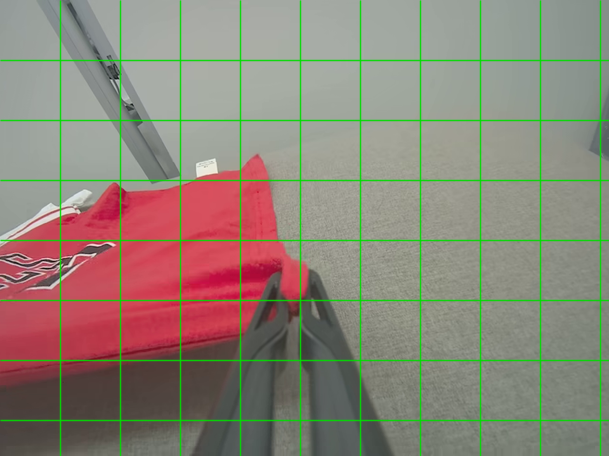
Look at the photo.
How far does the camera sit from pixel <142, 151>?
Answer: Approximately 0.679 meters
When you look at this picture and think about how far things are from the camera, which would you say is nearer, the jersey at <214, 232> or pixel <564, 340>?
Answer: Pixel <564, 340>
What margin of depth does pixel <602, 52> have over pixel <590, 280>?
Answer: Approximately 0.437 meters
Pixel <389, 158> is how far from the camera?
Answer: Approximately 0.317 meters
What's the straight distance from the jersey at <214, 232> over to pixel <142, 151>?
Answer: Approximately 0.551 meters
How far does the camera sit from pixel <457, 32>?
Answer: Approximately 0.584 meters
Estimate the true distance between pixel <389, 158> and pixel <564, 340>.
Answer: Approximately 0.214 meters
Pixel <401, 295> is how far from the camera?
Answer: Approximately 0.183 meters
